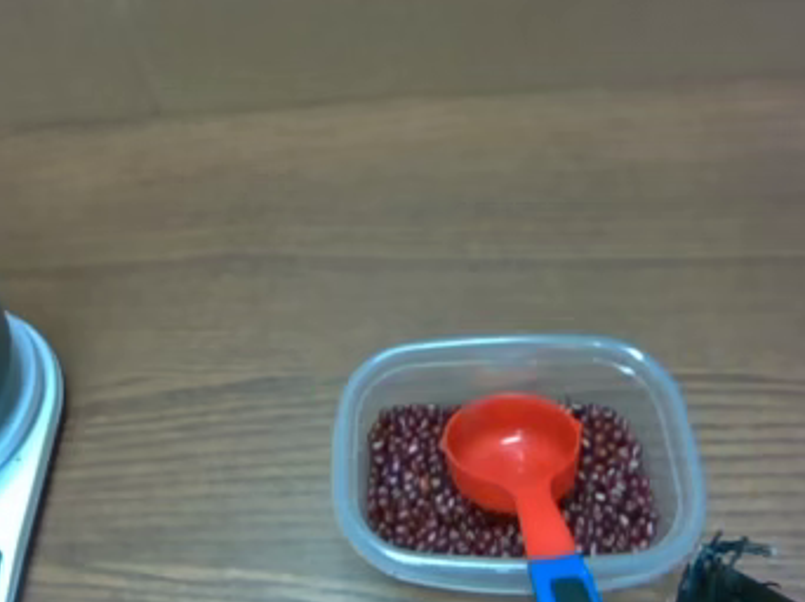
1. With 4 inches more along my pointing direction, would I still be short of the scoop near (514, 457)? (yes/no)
yes
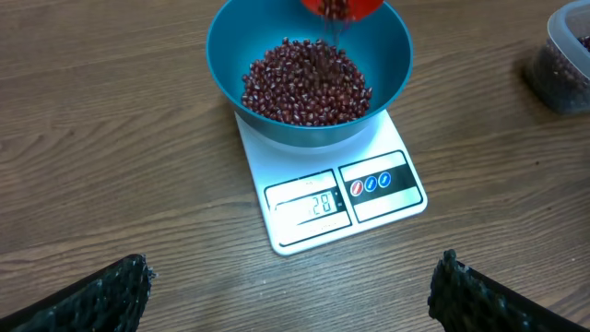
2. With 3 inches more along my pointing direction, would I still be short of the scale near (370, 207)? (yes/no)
yes
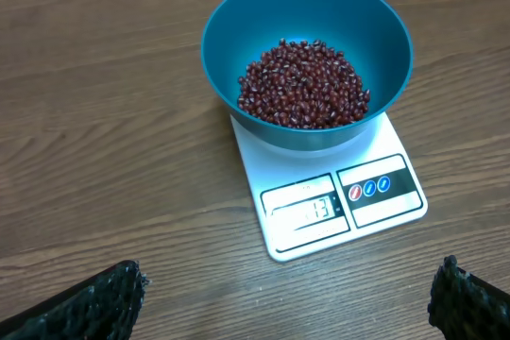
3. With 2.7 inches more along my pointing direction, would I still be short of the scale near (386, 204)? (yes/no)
yes
